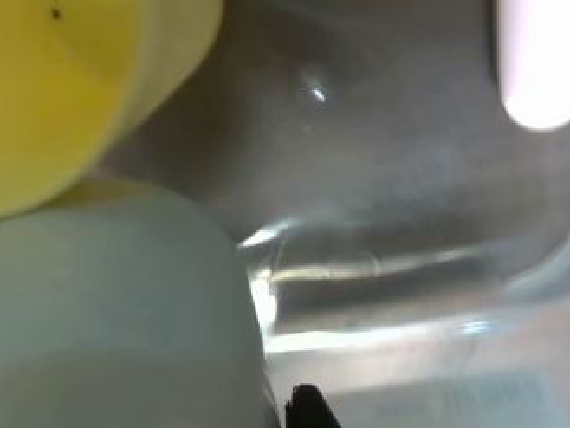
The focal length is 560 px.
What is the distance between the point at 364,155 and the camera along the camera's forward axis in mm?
170

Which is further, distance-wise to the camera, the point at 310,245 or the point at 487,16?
the point at 310,245

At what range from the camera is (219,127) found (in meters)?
0.17

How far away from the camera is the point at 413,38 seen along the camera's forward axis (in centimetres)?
15.9

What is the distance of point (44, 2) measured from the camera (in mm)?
151

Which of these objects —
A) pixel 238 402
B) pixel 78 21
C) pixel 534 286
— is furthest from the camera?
pixel 534 286

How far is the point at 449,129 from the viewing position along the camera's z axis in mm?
166

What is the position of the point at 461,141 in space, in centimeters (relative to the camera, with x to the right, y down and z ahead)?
(5.1, -2.1, 16.6)

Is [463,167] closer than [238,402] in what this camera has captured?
No

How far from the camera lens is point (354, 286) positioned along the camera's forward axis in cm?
18.3

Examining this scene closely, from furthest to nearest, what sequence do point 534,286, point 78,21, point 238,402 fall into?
point 534,286, point 78,21, point 238,402

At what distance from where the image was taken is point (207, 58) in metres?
0.17

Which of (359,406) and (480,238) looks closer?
(480,238)

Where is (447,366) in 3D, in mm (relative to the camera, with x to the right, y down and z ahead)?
(54, 51, 188)

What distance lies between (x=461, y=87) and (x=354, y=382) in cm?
10.2

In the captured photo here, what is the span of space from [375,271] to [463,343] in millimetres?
38

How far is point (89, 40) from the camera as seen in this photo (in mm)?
156

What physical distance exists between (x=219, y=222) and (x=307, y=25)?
6.6cm

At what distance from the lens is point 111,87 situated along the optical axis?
158 mm

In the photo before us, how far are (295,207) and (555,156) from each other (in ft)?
0.25

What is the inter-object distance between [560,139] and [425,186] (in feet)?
0.13

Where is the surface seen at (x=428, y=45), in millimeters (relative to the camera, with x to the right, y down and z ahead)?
(40, -47, 159)
